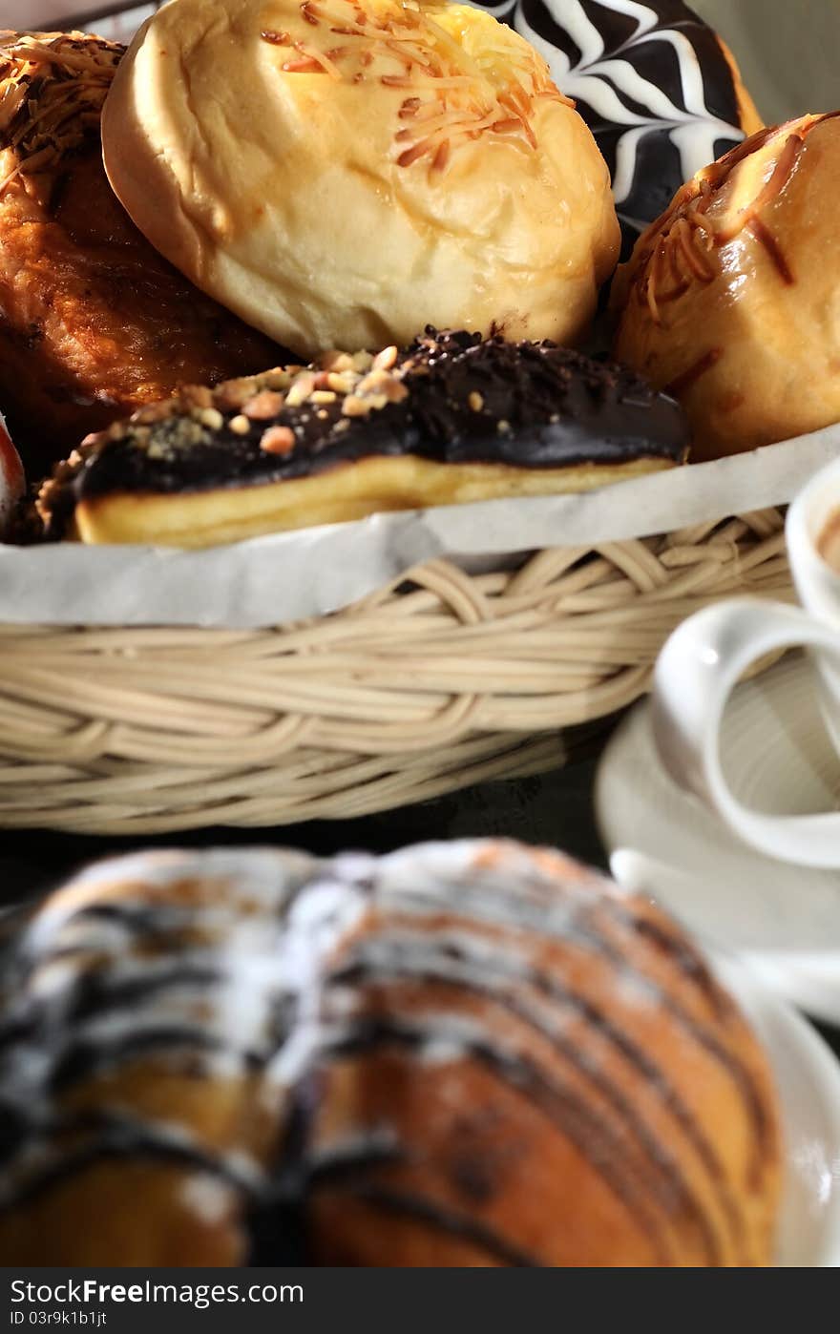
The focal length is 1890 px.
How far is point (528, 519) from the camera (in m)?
0.361
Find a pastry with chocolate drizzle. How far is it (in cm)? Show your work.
Location: (364, 441)
Endpoints: (43, 489), (673, 403)
Size in pixels = √((673 - 43)² + (489 - 403)²) = 636 px
Physical size ≈ 12.5 cm
Depth = focal length · physical size / size in pixels = 1890 · 12.5 / 636 = 37.1 cm
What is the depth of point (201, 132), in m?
0.419
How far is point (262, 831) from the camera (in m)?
0.389
